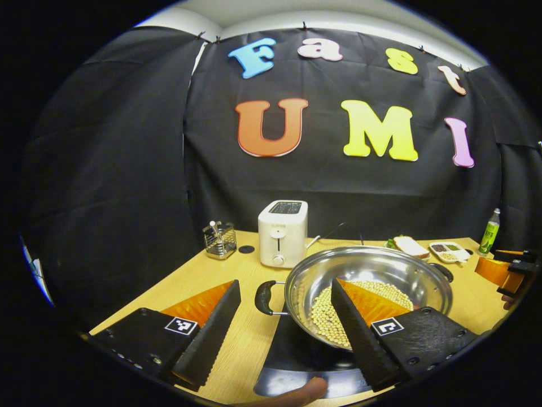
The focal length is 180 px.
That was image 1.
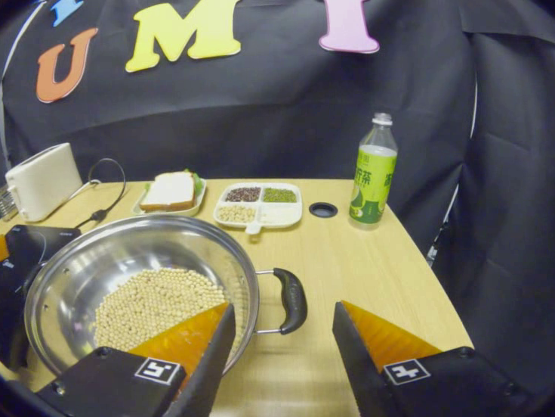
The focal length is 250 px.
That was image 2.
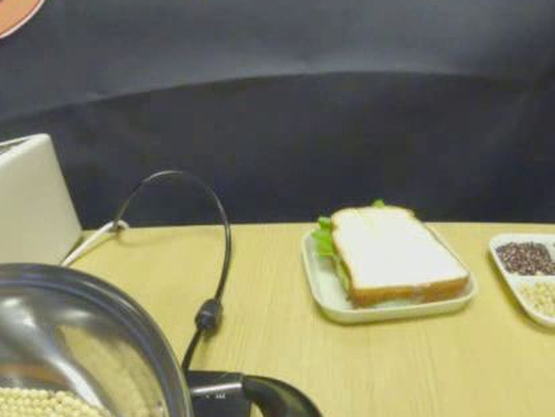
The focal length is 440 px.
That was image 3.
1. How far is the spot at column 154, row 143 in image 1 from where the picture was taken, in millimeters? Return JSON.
{"estimate_mm": 610}
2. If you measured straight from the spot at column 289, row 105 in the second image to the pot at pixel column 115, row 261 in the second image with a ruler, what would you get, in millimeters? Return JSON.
{"estimate_mm": 588}
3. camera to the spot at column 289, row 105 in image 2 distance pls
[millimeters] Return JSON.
{"estimate_mm": 615}
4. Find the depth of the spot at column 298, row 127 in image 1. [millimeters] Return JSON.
{"estimate_mm": 664}
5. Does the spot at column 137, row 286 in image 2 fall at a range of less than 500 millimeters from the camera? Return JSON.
{"estimate": true}
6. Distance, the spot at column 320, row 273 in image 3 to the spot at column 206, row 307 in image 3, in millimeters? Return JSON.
{"estimate_mm": 120}
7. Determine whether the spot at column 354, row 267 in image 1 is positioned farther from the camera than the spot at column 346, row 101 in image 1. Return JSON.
{"estimate": false}
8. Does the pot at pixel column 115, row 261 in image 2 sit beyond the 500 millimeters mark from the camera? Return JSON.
{"estimate": false}
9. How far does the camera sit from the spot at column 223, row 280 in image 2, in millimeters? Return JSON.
{"estimate_mm": 259}
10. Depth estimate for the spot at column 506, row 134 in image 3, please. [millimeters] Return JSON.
{"estimate_mm": 573}
